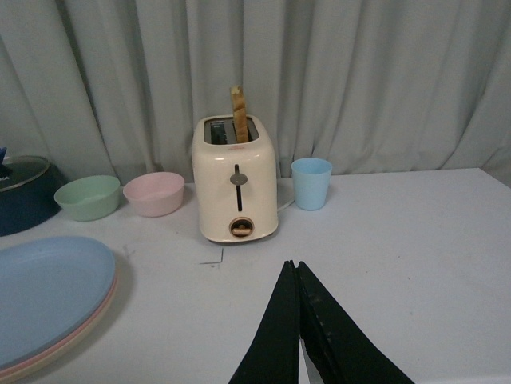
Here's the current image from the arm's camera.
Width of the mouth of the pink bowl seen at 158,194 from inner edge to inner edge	11.2 cm
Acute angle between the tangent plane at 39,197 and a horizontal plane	87°
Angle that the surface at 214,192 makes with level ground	86°
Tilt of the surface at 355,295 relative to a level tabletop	0°
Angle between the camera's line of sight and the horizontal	29°
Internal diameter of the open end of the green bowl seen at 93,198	10.9 cm
